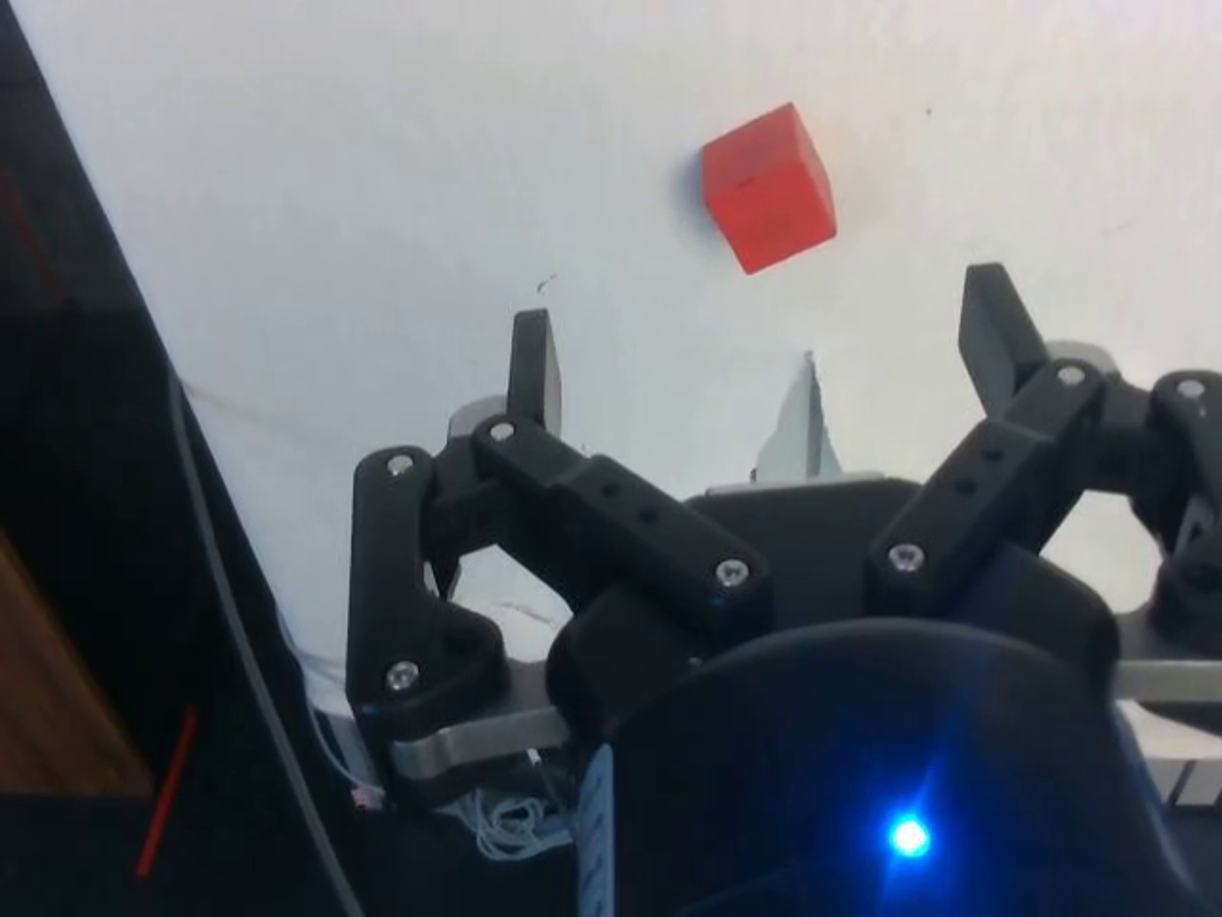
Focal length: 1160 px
**Give me the width of the red cube at (768,186), please. [cm]**
To grasp the red cube at (768,186), the gripper must open about 5.8 centimetres.

**What is the depth value of the red cube at (768,186) in cm?**
As far as I can tell, the red cube at (768,186) is 53.5 centimetres from the camera.

